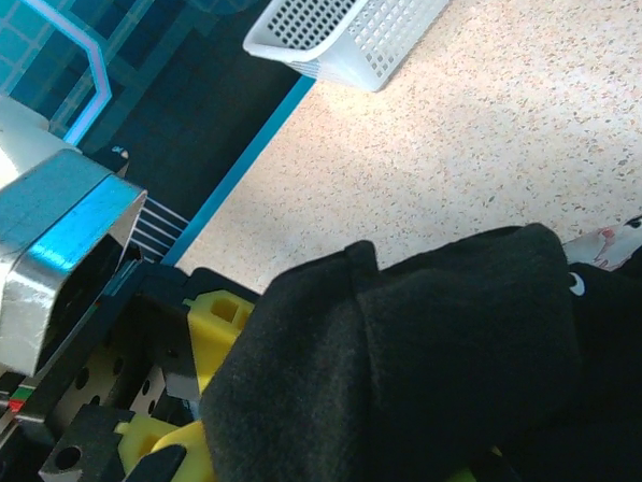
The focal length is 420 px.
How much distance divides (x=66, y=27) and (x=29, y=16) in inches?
1.55

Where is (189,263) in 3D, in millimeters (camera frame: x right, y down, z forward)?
(-195, 33, 622)

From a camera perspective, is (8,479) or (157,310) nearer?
(8,479)

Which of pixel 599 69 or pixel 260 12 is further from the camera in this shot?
pixel 260 12

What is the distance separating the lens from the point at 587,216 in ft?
0.89

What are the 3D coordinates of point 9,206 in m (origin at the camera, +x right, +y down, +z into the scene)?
(-0.067, -0.007, 0.088)

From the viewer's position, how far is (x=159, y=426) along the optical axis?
0.392 ft

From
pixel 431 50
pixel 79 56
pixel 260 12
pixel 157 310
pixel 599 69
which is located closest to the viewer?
pixel 157 310

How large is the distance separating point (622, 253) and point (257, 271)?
1.161 ft

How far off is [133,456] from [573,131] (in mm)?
337

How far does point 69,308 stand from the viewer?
113 mm

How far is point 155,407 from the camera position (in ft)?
0.58

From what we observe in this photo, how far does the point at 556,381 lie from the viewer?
0.218 feet

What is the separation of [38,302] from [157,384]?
0.319ft

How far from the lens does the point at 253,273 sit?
495 mm

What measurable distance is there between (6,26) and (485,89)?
1.863 ft

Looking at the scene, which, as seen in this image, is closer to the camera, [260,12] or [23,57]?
[23,57]

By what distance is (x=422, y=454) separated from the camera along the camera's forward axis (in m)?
0.06

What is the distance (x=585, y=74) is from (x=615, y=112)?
0.163 ft

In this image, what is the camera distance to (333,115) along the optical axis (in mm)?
548

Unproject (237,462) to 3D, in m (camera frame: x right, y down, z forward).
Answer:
(-0.012, 0.031, 0.059)

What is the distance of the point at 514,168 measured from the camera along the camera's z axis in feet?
1.07

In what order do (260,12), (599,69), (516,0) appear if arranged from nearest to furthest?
(599,69), (516,0), (260,12)
